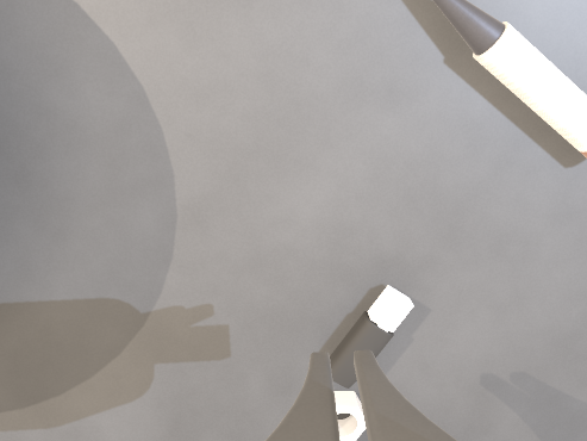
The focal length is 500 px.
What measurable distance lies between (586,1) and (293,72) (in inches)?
4.33

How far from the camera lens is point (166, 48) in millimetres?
177

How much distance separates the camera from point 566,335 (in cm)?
22.4

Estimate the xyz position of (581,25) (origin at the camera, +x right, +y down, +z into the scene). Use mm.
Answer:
(107, -72, 181)

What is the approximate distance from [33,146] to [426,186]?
5.96 inches

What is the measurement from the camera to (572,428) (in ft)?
0.791

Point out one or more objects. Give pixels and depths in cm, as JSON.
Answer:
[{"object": "marker", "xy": [532, 78], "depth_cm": 17.1}, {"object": "nut", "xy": [349, 423], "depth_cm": 22.9}, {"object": "plug", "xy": [369, 334], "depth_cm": 20.6}]

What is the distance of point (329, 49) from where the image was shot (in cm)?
18.0

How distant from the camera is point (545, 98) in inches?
6.86

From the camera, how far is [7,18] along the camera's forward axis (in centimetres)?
17.2

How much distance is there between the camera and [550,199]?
0.203 m

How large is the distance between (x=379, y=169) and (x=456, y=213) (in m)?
0.038

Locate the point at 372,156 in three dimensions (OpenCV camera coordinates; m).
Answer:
(0.031, -0.025, 0.194)

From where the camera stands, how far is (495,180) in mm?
199

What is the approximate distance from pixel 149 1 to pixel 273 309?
0.128 meters
